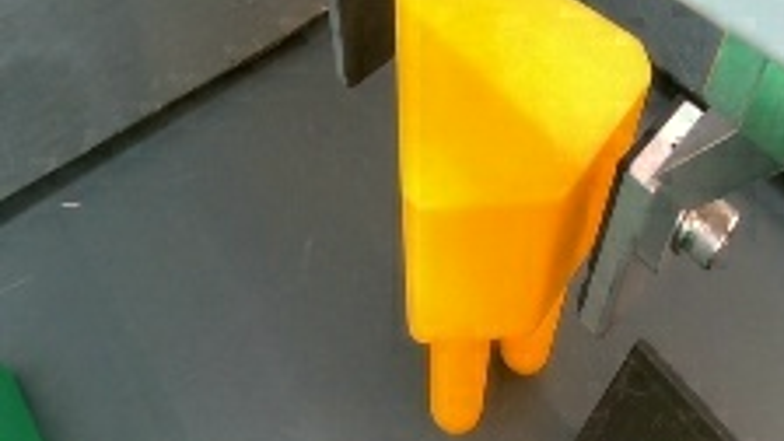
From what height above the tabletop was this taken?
~18.1 cm.
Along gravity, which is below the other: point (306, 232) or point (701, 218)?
Point (306, 232).
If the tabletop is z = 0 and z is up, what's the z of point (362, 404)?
~0.0 cm.
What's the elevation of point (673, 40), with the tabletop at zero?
~1.8 cm.
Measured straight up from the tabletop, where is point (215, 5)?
~2.4 cm.
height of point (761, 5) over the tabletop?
~14.5 cm.
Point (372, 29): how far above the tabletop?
~8.2 cm.
